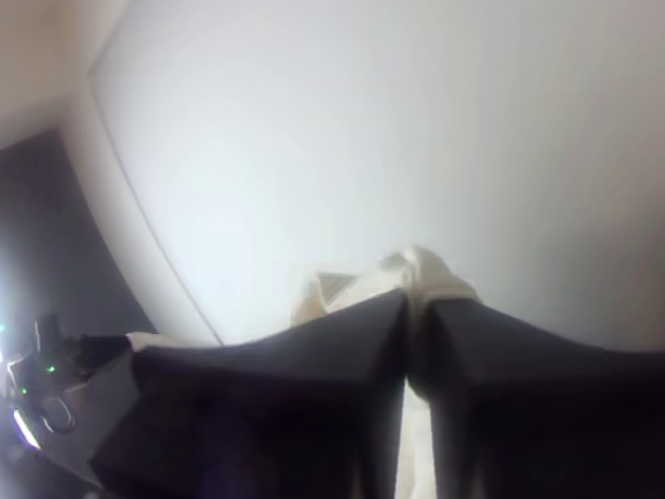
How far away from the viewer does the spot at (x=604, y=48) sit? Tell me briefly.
Somewhere near 406 mm.
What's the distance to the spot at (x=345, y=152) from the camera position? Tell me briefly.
Around 728 mm.
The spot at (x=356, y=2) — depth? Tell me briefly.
Maybe 574 mm.
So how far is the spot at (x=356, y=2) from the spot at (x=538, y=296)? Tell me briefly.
Looks like 620 mm.
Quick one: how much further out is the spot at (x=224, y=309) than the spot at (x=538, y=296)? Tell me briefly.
Looks like 611 mm.
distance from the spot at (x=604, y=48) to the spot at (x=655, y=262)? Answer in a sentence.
It comes to 370 mm.
